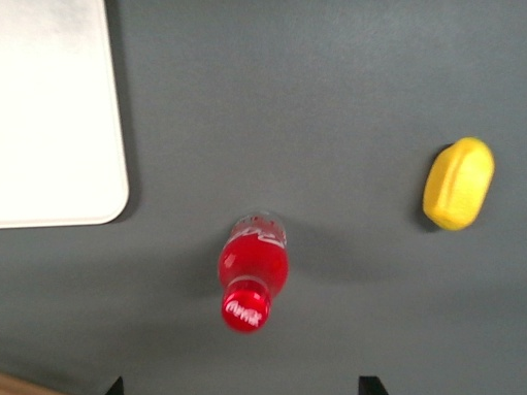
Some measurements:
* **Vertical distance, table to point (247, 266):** 0.14m
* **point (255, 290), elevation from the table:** 0.17m
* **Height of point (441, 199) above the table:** 0.04m
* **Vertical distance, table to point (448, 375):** 0.00m
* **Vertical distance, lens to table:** 0.38m
